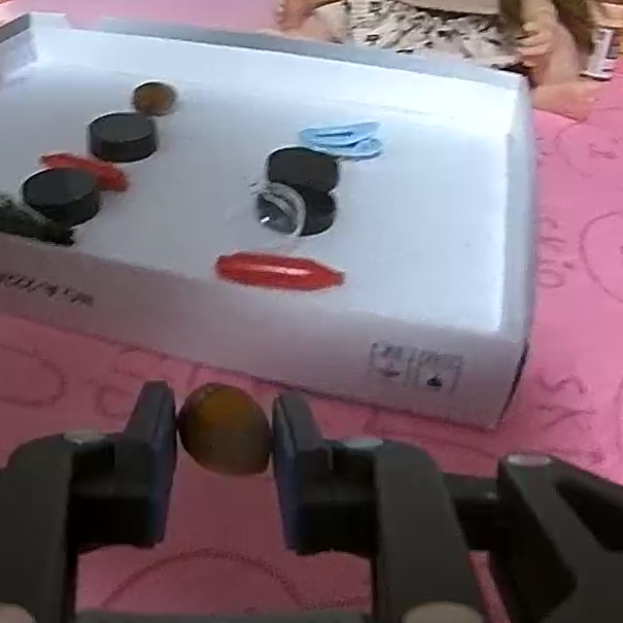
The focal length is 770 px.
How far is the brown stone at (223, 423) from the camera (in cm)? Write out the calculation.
Physical span ≈ 1.8 cm
Endpoints: (223, 383), (223, 476)
Span in the image = 476 - 383 = 93 px
Distance = focal length · physical span / span in the image = 770 · 1.8 / 93 = 14.9 cm
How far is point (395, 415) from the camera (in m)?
0.225
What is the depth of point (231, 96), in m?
0.417
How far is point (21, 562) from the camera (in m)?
0.065
